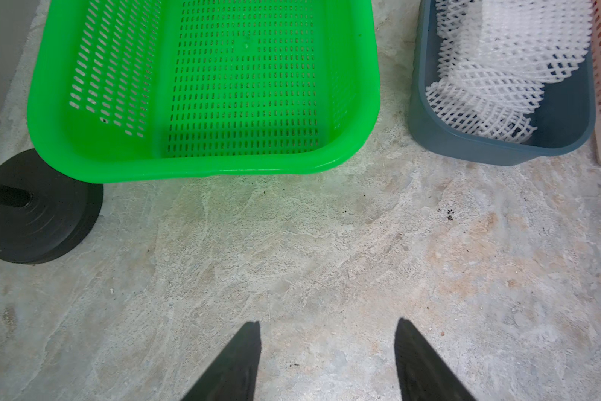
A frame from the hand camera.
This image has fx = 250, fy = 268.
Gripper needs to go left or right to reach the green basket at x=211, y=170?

left

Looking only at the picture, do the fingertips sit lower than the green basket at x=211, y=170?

yep

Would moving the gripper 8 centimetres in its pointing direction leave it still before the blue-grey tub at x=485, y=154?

yep

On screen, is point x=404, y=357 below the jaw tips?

yep

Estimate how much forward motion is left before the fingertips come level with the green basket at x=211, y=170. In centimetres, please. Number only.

9.9

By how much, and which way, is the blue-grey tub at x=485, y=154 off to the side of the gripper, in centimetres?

15.3 to the right

